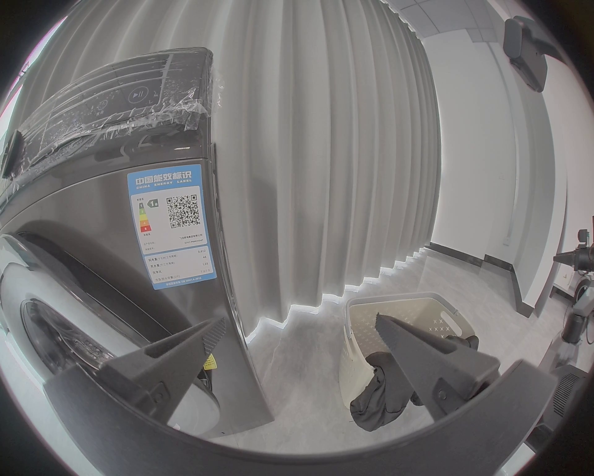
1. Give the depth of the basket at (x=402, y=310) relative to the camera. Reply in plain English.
That's 48.8cm.
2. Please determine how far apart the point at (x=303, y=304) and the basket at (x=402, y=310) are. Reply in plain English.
Close to 56.5cm.
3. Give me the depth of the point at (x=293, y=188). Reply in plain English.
Depth: 70.8cm.
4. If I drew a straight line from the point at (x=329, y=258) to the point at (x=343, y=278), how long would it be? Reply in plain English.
Around 15.5cm.
